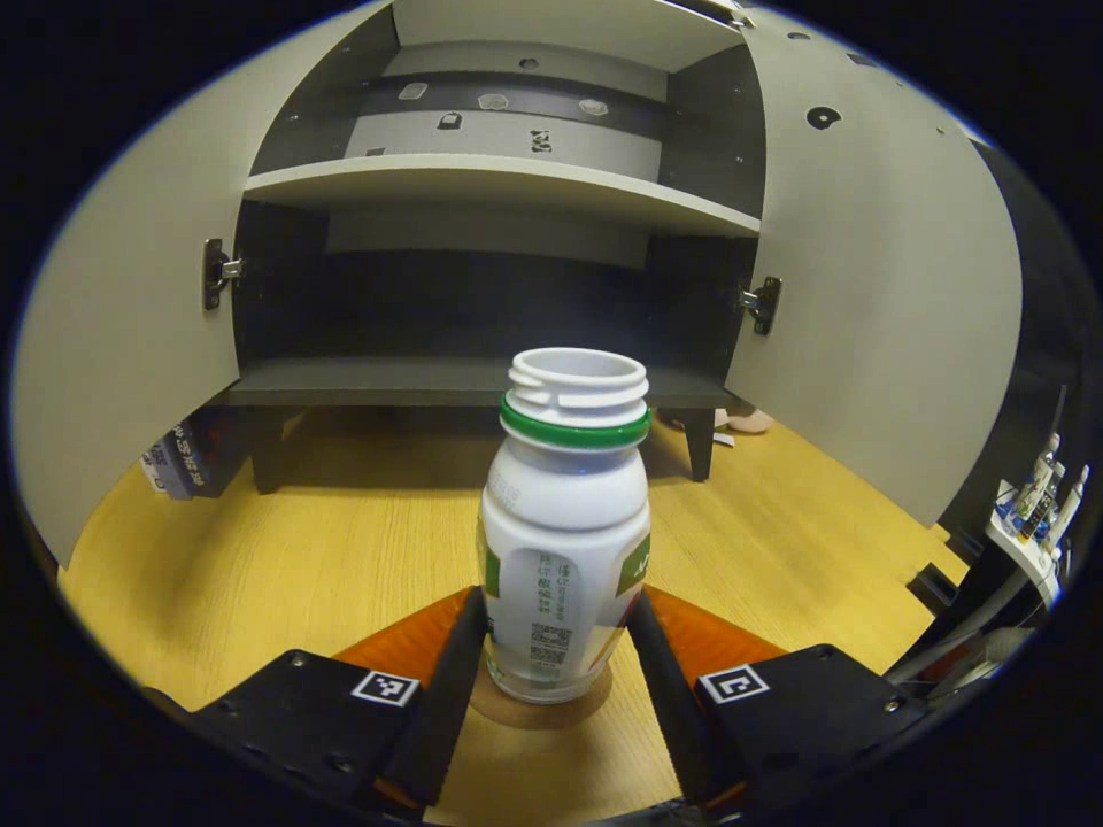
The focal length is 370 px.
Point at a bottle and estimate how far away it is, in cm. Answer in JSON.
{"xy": [565, 528], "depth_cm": 8.6}
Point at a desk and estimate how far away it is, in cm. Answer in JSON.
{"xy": [283, 562], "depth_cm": 21.0}
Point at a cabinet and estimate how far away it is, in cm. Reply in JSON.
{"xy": [502, 185], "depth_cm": 25.1}
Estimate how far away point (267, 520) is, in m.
0.24
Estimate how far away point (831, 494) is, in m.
0.40
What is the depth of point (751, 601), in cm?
24.0
